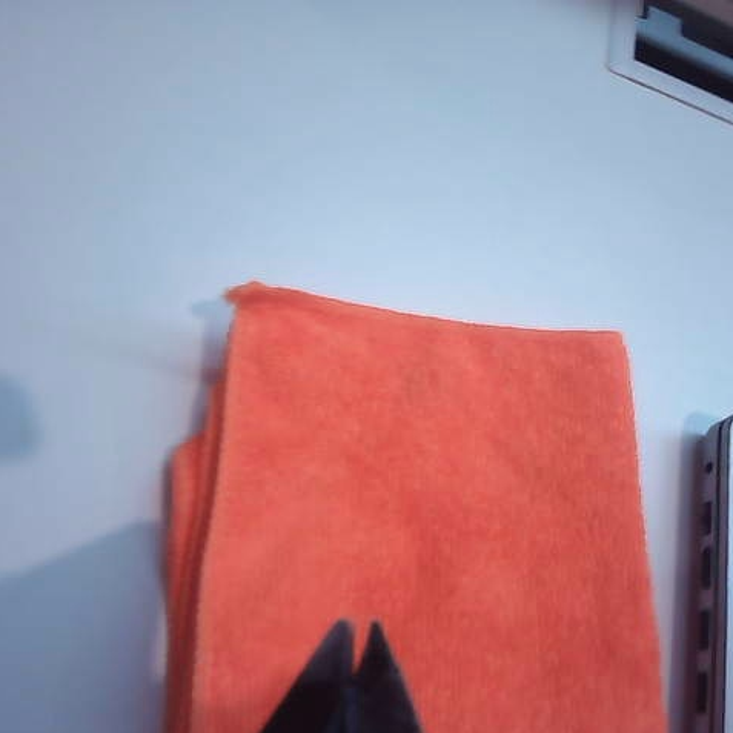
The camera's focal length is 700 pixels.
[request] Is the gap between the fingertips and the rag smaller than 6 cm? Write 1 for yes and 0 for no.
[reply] 0
